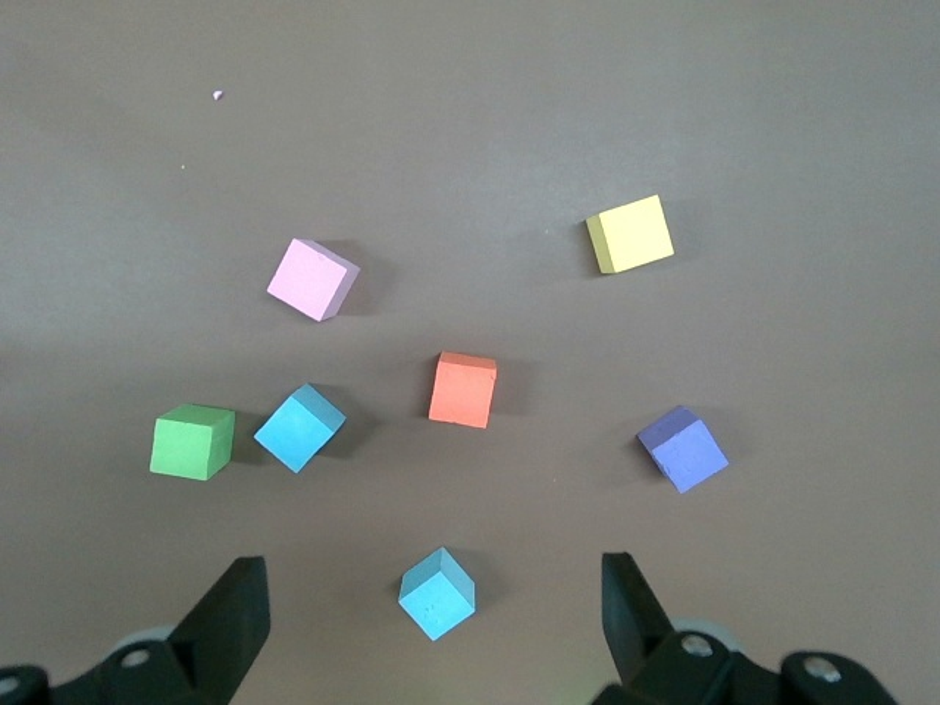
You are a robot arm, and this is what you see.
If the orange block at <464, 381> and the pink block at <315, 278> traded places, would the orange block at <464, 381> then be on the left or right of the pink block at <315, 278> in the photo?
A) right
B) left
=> B)
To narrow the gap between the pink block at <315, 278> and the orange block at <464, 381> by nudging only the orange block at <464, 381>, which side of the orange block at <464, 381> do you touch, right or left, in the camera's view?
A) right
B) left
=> A)
